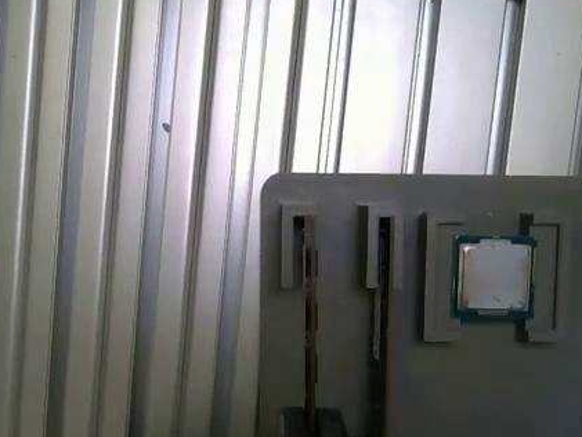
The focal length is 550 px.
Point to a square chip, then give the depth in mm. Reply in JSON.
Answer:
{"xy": [495, 275], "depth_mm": 245}

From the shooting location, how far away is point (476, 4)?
26.1 centimetres

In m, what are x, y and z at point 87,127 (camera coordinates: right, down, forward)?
(-0.095, -0.042, 0.254)

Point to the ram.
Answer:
[308, 320]

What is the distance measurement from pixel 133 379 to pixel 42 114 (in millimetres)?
132

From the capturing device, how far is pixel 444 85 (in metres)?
0.260

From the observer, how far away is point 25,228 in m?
0.253

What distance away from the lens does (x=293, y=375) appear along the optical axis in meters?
0.253

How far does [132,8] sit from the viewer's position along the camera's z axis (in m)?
0.255

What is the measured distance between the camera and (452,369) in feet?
0.837

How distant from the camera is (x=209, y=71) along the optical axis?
0.256 metres

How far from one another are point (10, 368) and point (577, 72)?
0.303 m

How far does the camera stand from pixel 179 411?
256 mm

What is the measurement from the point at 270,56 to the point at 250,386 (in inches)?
6.13

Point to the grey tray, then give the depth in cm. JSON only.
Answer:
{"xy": [477, 404], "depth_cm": 25.6}

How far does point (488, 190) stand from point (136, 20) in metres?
0.180

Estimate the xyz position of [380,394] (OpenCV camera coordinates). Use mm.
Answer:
(42, 82, 251)
